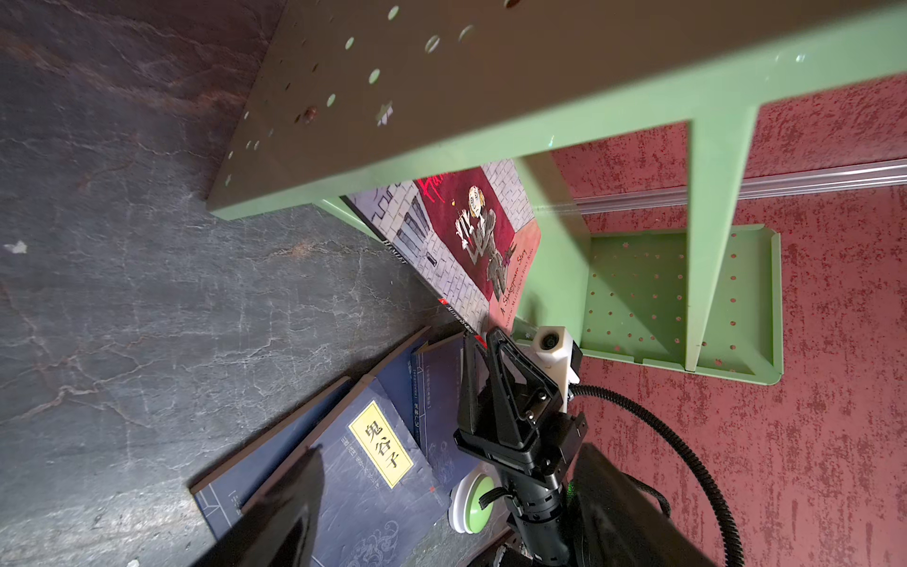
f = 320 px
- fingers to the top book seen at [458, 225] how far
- Looks like 15.7 centimeters.
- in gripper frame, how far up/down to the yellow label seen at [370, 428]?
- Shift 16.3 centimeters down.
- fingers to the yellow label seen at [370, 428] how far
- Looks like 23.2 centimeters.
